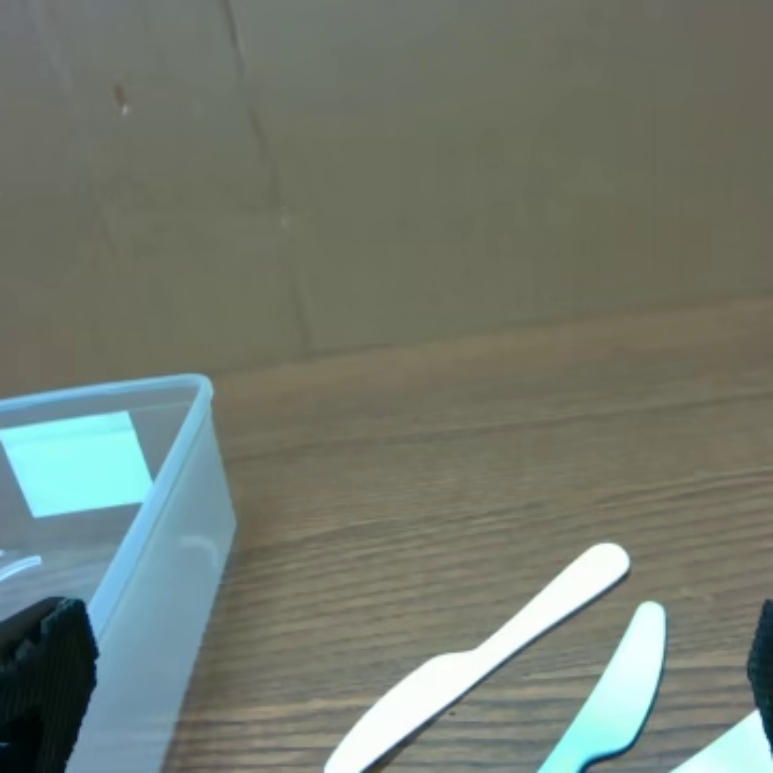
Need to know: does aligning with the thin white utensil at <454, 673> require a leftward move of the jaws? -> No
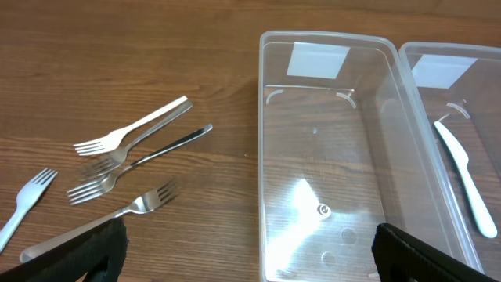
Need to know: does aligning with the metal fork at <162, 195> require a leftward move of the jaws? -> Yes
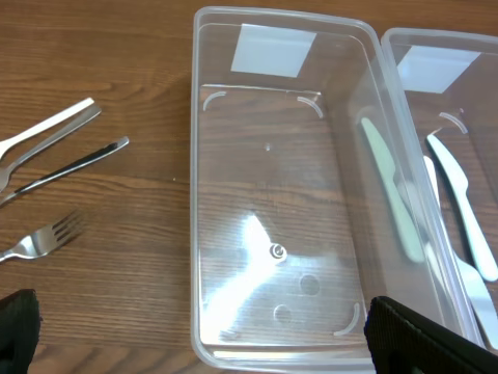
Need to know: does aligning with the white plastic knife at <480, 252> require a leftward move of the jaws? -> No
